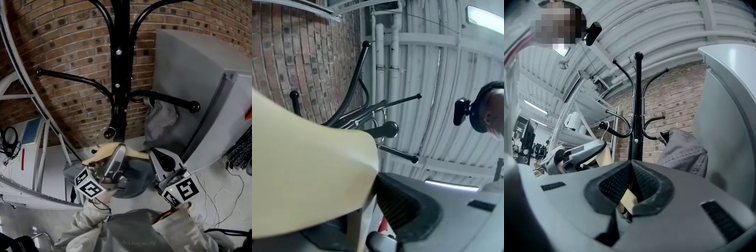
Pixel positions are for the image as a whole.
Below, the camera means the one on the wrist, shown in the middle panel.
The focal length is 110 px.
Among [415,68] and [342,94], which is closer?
[342,94]

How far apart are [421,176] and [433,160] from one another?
0.62m

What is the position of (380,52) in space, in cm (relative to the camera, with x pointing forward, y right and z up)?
(105.3, 4.5, 83.2)

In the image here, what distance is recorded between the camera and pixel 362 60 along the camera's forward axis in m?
0.23

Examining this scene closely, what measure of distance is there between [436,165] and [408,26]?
7.860 feet

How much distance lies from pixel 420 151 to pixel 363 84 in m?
1.99

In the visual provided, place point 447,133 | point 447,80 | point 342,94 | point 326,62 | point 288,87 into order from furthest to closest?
point 447,133 > point 447,80 > point 342,94 > point 326,62 > point 288,87

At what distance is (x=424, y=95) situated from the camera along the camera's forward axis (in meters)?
1.56

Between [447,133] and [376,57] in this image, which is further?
[447,133]

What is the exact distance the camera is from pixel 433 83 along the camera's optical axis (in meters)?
1.43

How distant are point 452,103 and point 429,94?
1.290 feet

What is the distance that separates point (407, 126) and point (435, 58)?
46.20 inches

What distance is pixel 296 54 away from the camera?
0.45m

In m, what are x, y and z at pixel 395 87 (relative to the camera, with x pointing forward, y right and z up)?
(1.236, 0.214, 0.461)

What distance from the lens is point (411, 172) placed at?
2.46m

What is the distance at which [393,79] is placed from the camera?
3.879 feet

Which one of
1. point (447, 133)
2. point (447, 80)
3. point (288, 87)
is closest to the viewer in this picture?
point (288, 87)

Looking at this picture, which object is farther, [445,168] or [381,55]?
[445,168]

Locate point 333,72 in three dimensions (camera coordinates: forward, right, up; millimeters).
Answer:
(799, -379, 468)

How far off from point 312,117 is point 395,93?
3.169ft

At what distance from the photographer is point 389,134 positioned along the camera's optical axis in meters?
0.14

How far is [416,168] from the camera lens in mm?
2331

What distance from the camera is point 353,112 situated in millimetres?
299
